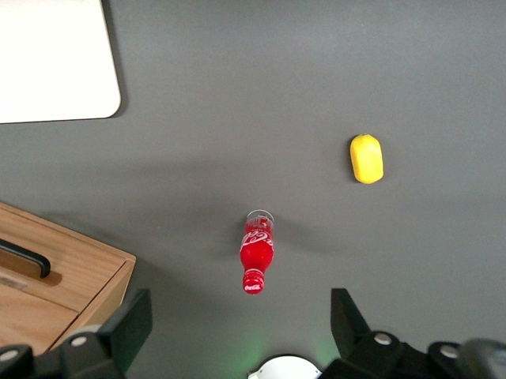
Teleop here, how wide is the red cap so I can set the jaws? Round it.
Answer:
0.03 m
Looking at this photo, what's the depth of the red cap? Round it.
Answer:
0.40 m
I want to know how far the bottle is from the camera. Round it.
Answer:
0.45 m
